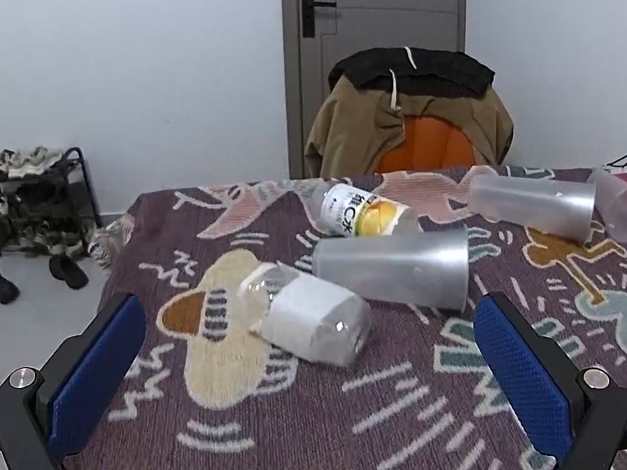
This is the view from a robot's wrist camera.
If I flick the frosted translucent cup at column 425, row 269 sideways toward whichever left-or-right border of the image is closest, does it go right or left? Format: JSON
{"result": "right"}
If you stood in front of the camera looking at it, would the frosted translucent cup be on your left? Format: JSON
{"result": "yes"}
